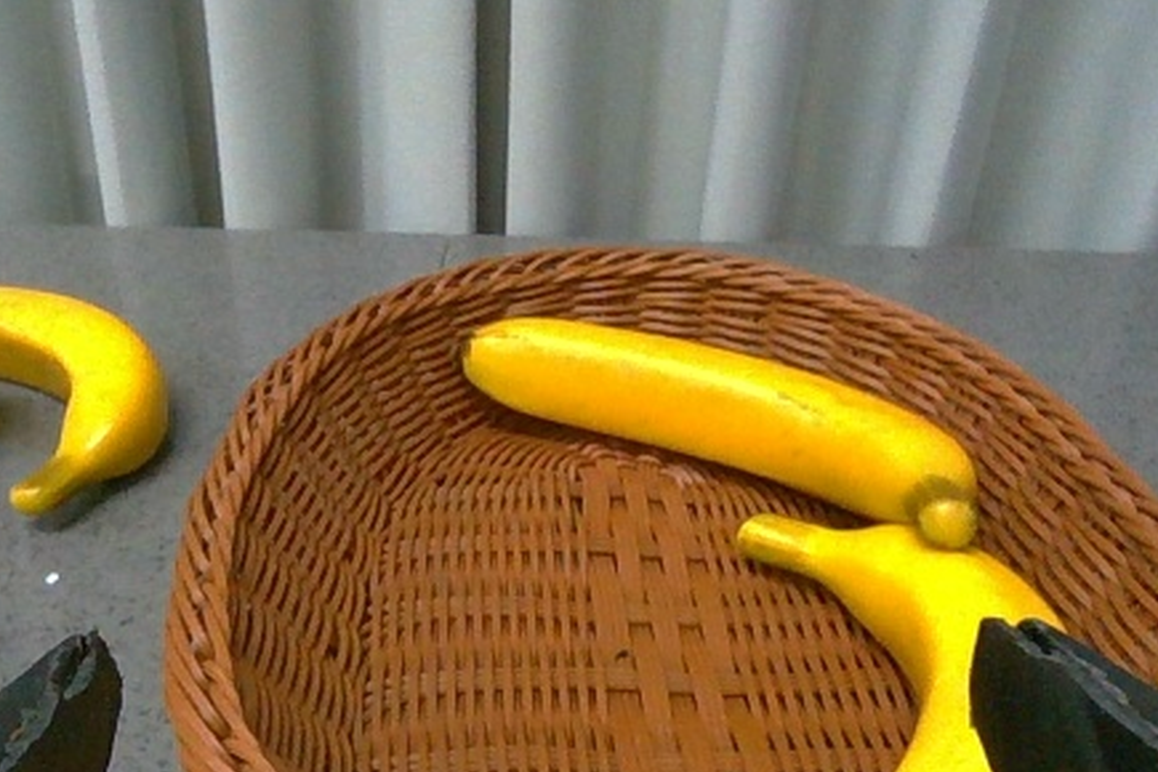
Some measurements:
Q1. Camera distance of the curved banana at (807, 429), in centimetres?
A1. 34.5 centimetres.

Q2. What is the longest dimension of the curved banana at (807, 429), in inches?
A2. 7.0 inches.

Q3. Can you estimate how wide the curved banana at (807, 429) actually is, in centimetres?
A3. 3.8 centimetres.

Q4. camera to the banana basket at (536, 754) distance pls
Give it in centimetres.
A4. 27.8 centimetres.

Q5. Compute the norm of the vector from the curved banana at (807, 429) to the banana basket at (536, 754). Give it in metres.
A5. 0.144 metres.

